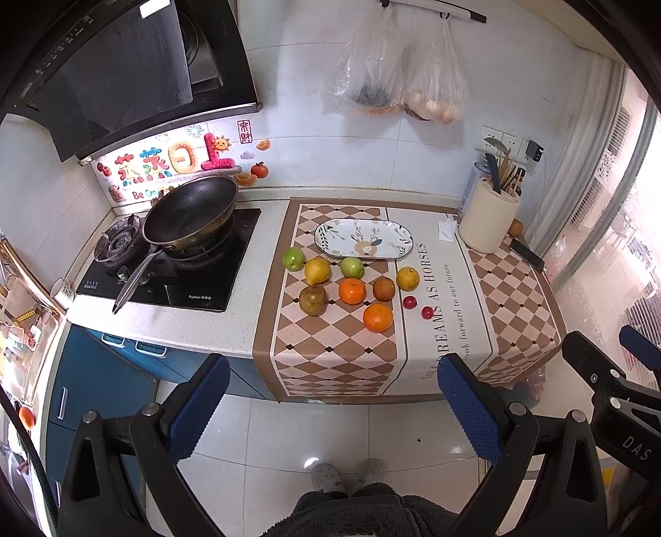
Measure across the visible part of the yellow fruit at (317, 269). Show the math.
Physical size ≈ 6.2 cm
Edges: (304, 273), (330, 267)
Apparent size = sqrt((330 - 304)^2 + (273 - 267)^2) = 27 px
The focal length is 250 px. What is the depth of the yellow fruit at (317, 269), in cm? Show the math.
Depth = focal length * physical size / apparent size = 250 * 6.2 / 27 = 57.4 cm
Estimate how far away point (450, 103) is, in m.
0.473
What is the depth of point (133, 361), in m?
0.842
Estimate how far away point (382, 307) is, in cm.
52.8
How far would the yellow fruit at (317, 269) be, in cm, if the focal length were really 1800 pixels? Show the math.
Depth = focal length * physical size / apparent size = 1800 * 6.2 / 27 = 413.3 cm
